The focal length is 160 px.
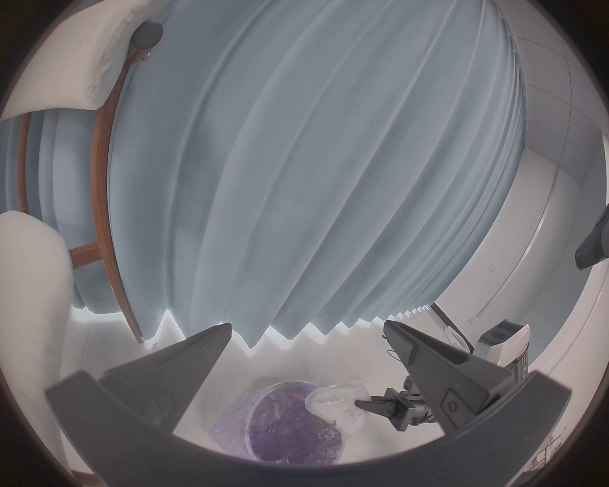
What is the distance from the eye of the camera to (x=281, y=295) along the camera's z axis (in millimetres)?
408

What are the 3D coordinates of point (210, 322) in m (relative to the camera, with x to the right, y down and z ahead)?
(-0.314, 0.266, 0.474)

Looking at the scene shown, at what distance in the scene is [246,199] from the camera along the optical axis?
30.1 centimetres

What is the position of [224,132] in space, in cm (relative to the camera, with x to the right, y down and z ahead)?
(-12.0, -16.8, 20.5)

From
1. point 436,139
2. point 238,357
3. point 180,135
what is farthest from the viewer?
point 238,357

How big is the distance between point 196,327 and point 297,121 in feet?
1.927

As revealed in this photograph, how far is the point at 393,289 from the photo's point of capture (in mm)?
832

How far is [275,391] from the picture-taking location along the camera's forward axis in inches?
10.82

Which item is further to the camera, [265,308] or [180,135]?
[265,308]

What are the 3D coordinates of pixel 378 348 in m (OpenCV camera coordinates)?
(0.450, 0.635, 0.840)

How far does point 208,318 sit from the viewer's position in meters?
0.448

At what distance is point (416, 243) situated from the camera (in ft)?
2.047

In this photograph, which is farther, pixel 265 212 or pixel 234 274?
pixel 234 274

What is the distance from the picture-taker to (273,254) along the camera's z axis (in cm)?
39.3

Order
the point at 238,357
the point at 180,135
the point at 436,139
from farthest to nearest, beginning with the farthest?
the point at 238,357 → the point at 436,139 → the point at 180,135

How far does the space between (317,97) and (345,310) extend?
0.731m

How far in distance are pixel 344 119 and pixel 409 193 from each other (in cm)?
36.2

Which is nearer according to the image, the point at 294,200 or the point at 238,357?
the point at 294,200

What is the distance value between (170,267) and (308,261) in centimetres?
37.6

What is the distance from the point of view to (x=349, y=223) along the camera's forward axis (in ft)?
1.435

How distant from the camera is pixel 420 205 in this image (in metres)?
0.478

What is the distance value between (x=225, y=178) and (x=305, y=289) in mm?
421

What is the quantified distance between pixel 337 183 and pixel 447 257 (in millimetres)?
1175
